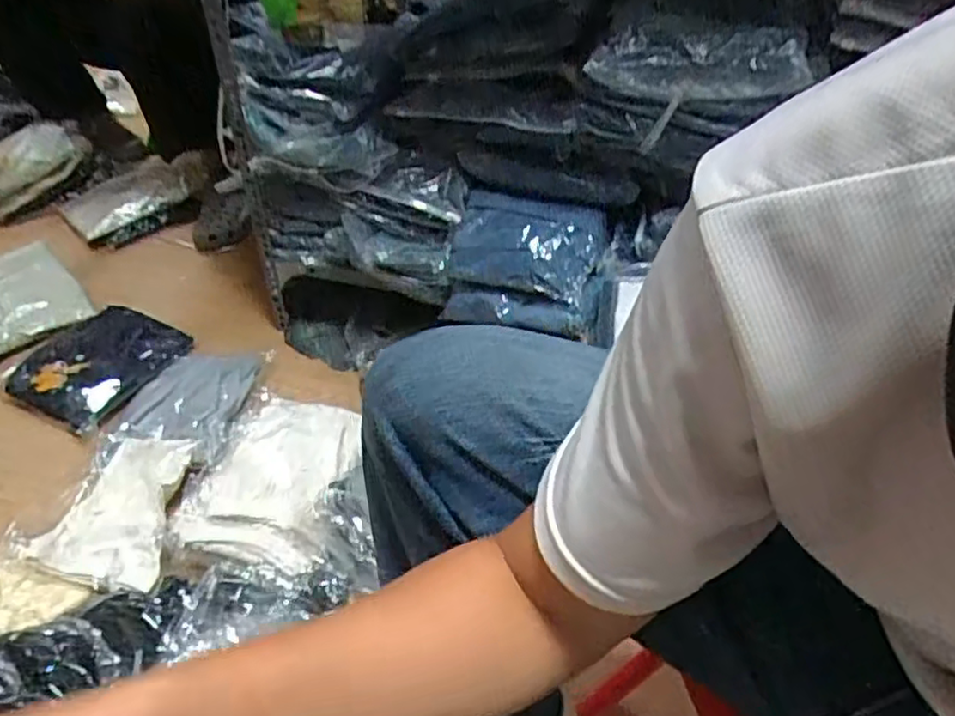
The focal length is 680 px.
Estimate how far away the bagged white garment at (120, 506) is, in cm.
91.8
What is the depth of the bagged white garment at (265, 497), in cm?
91.3
